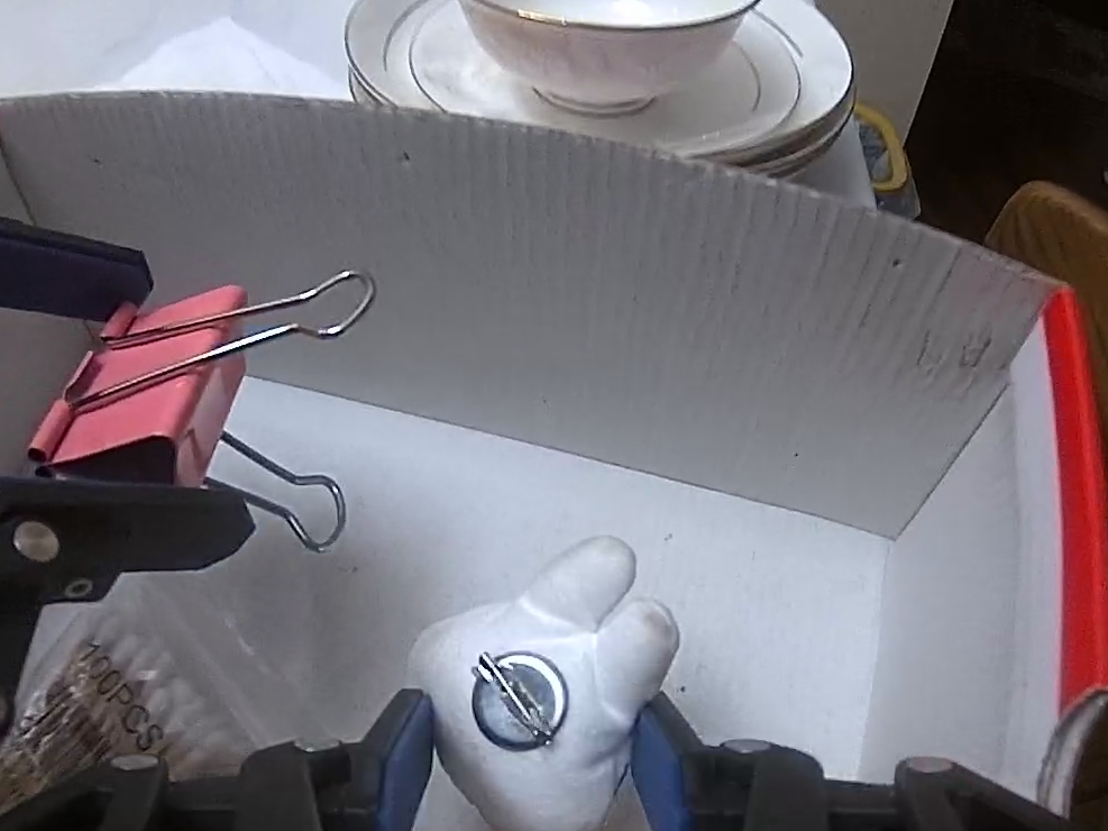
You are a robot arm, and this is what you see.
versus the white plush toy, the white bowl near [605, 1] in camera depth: farther
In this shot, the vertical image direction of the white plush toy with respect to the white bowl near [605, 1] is down.
